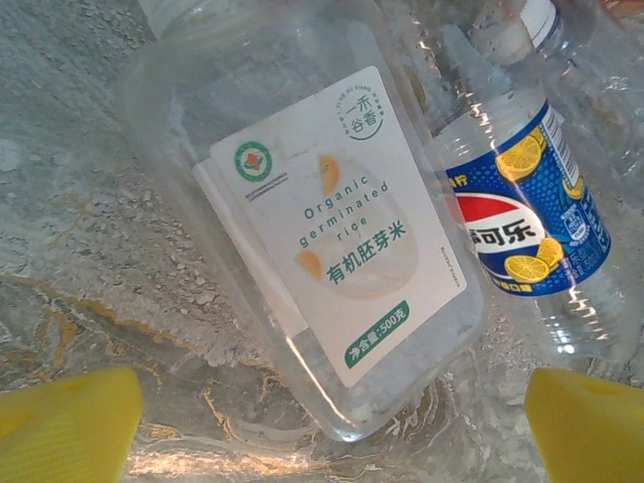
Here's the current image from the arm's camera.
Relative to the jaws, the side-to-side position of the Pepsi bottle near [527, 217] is 3.1 inches right.
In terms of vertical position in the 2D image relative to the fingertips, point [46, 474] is further down.
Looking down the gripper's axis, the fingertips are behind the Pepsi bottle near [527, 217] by 3.2 inches.
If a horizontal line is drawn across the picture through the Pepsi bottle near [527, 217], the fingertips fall below it.
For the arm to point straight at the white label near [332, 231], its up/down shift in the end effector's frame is 0.8 inches up.
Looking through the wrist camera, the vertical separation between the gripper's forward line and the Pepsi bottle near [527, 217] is 0.5 inches up.
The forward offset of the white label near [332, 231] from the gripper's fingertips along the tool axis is 1.8 inches.
